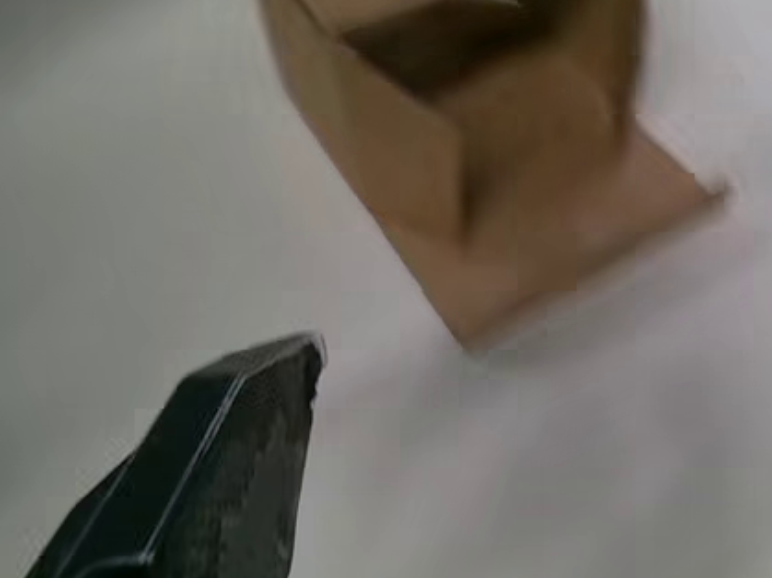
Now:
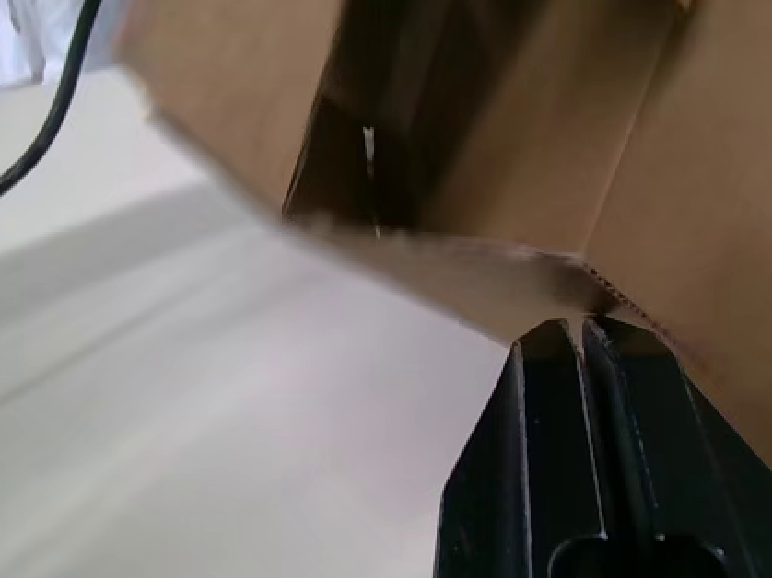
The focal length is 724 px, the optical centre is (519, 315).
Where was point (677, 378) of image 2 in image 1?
on the gripper
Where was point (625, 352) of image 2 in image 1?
on the gripper
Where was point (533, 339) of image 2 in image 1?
on the gripper
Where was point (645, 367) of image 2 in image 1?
on the gripper
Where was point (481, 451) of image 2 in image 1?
on the gripper
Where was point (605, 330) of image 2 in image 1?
on the gripper
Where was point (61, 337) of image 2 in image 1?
out of view
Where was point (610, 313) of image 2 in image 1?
on the gripper
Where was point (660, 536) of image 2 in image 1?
on the gripper
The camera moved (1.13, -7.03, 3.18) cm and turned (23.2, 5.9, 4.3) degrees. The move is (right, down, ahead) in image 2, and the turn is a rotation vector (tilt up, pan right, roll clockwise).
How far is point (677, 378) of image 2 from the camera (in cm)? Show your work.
Same point in image 1: it moves with the camera, so can't triangulate
Depth: about 7.6 cm
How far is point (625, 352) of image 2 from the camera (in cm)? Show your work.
Same point in image 1: it moves with the camera, so can't triangulate
Depth: about 8.0 cm
